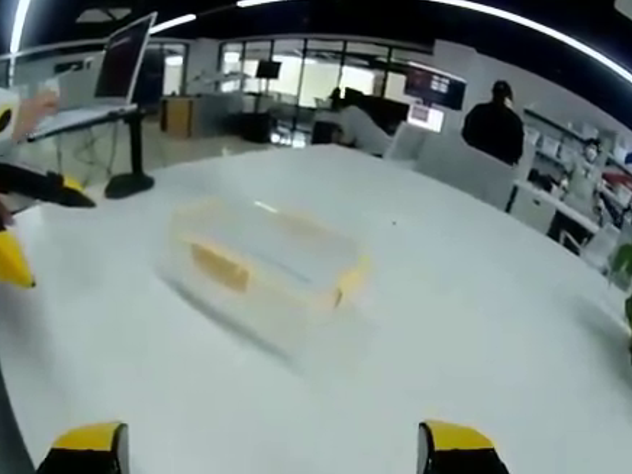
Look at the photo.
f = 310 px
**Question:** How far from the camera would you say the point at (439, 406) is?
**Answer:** 0.2 metres

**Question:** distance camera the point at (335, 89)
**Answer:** 4.7 metres

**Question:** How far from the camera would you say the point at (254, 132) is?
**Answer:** 4.7 metres

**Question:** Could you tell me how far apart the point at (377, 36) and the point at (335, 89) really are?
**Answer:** 1.6 metres

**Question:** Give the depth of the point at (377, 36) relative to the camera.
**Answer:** 4.8 metres

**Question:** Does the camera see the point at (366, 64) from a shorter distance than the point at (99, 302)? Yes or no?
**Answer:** no

